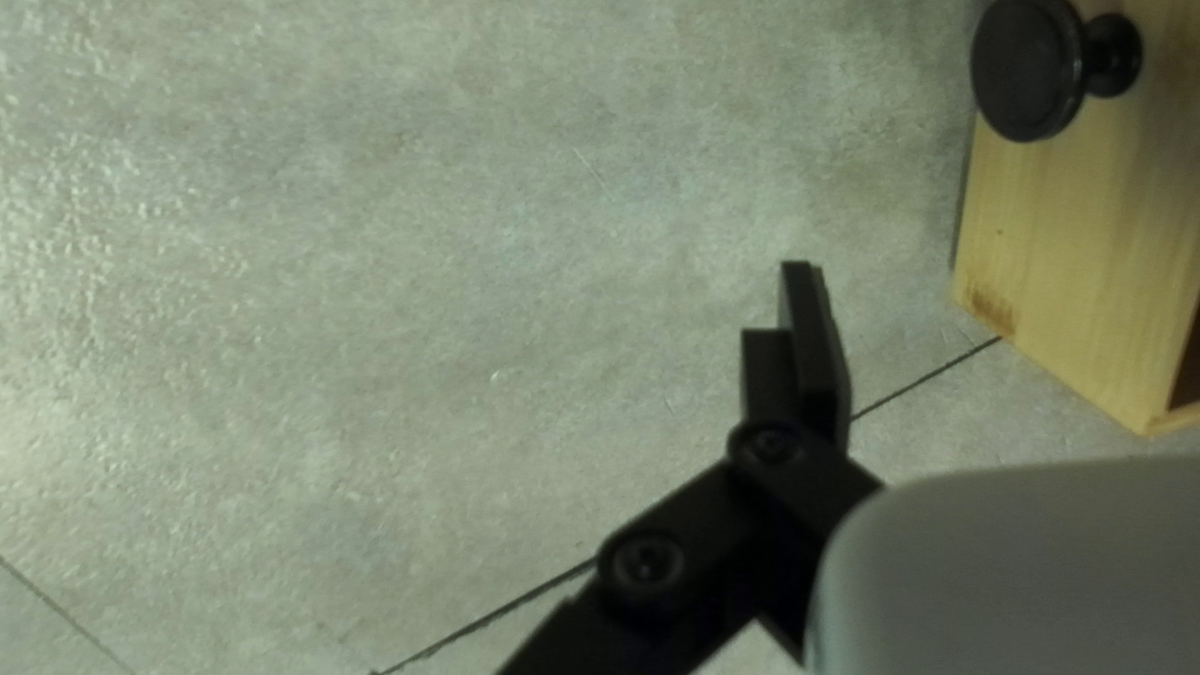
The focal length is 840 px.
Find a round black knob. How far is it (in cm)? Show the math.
Location: (1048, 58)
Opposite edges: (973, 44), (1117, 95)
Span in the image = sqrt((1117 - 973)^2 + (95 - 44)^2) = 153 px
True span ≈ 3.1 cm
Depth = focal length * true span / span in the image = 840 * 3.1 / 153 = 17.0 cm
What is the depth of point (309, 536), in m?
0.204
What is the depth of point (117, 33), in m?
0.146
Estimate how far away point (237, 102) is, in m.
0.158
